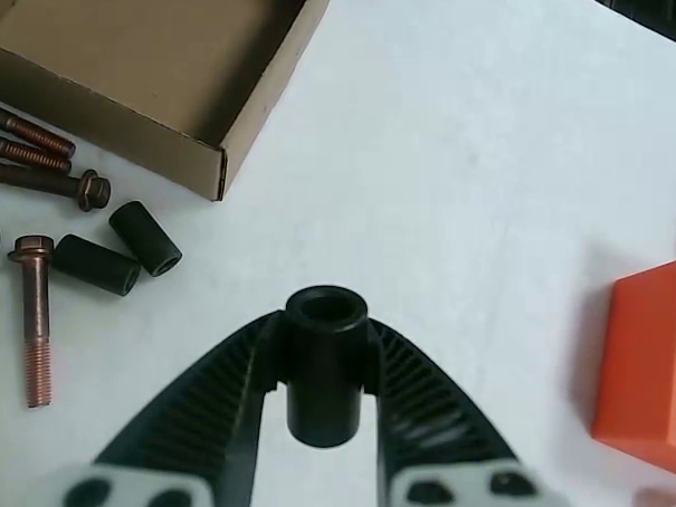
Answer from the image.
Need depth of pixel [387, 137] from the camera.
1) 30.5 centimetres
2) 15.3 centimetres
1
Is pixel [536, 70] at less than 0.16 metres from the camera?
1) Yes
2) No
2
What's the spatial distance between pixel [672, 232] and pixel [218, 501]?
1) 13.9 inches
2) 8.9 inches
1
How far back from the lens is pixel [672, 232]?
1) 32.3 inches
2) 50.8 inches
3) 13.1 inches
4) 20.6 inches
3
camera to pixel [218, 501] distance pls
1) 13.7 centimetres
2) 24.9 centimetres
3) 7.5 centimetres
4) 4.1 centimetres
3
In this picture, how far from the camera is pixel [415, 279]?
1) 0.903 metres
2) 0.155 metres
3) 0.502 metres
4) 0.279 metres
4
